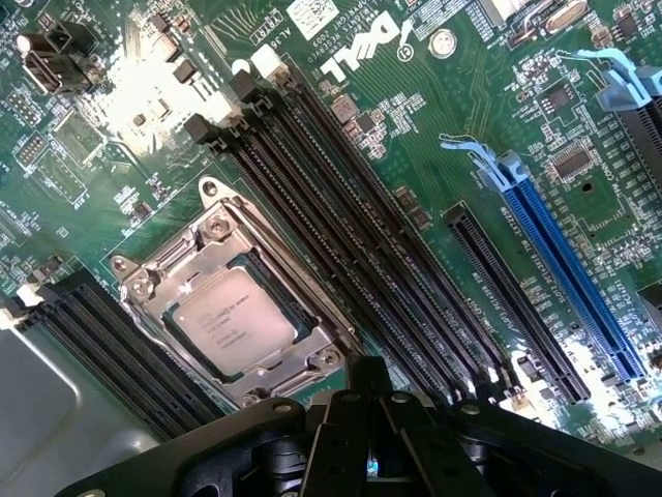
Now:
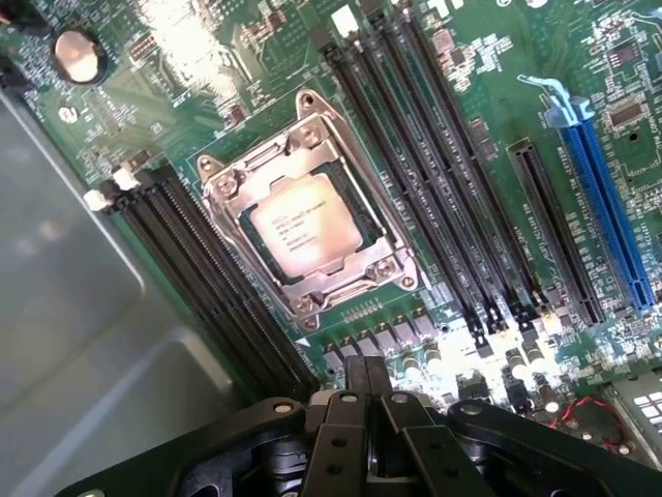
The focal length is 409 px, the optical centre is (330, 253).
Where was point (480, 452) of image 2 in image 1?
on the gripper
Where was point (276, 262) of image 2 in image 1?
[211, 361]
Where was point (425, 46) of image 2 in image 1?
[323, 117]
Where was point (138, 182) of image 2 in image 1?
[41, 298]
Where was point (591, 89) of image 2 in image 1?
[526, 140]
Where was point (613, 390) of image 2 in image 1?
hidden
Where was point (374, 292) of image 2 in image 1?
[322, 383]
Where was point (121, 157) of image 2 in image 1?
[33, 265]
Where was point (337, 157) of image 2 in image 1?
[252, 247]
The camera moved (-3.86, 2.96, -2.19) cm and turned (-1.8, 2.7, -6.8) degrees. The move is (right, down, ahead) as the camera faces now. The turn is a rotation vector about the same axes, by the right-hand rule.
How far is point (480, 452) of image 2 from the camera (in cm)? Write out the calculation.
Same point in image 1: it moves with the camera, so can't triangulate
Depth ≈ 9.5 cm
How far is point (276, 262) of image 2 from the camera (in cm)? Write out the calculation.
Same point in image 1: (211, 361)
Lens distortion: small
With the camera's turn undone = (211, 361) rotated by (1.8, -2.7, 6.8) degrees = (179, 333)
Shift in x = 179 - 276 = -97 px
Pixels from centre = 179 - 330 = -151 px
Depth = (focal length · move right - pixels from centre · move ahead) / shift = (409 · (-3.86) - (-151) · (-2.19)) / (-97) = (-1578.74 - 330.69) / (-97) = -1909.43 / (-97) = 19.7 cm
